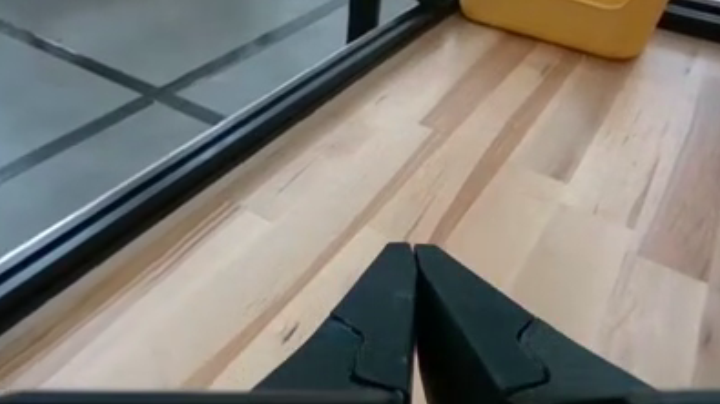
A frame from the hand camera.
sensor-to-spot at pixel column 123, row 121 distance:
203.0 centimetres.
viewer distance to the spot at pixel column 230, row 101:
217.6 centimetres.
nearer of the spot at pixel column 611, row 119 and the spot at pixel column 150, row 252:
The spot at pixel column 150, row 252.
est. distance the spot at pixel column 230, row 101 to the spot at pixel column 123, row 30:
81.6 centimetres.
closer to camera (the spot at pixel column 673, row 250 vs the spot at pixel column 573, row 51):
The spot at pixel column 673, row 250.
